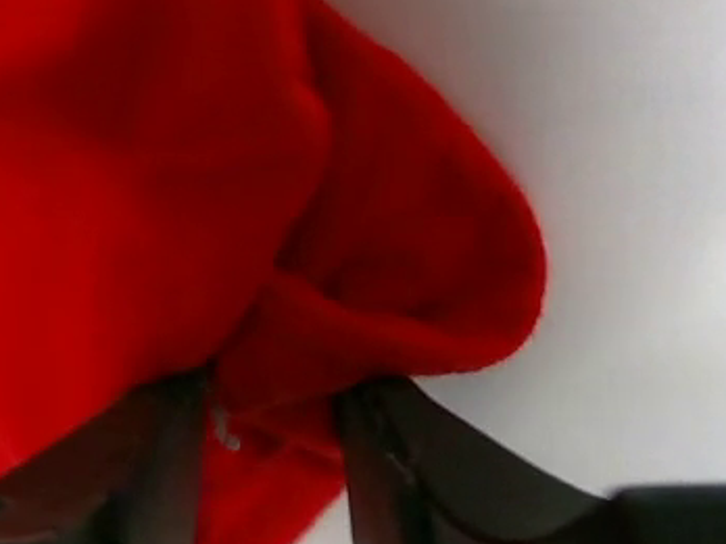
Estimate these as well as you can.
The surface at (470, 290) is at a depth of 5.0 in.
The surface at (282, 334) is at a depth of 5.0 in.
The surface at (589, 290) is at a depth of 5.1 in.
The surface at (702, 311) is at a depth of 5.0 in.
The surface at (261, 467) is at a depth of 5.9 in.
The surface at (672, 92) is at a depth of 4.2 in.
